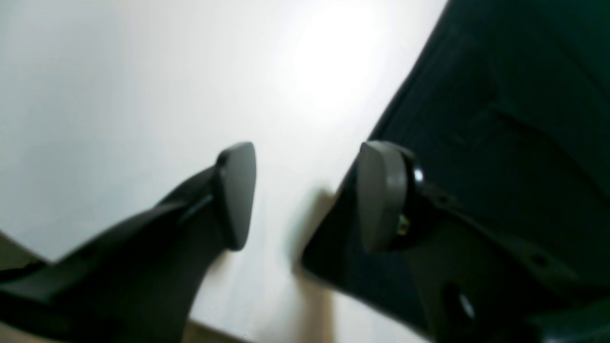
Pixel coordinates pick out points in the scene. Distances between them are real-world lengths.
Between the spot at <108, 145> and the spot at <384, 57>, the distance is 17.1 cm.
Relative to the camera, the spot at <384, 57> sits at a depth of 16.7 cm.
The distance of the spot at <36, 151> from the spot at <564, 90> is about 35.2 cm.
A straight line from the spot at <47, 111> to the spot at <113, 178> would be 4.8 cm long.
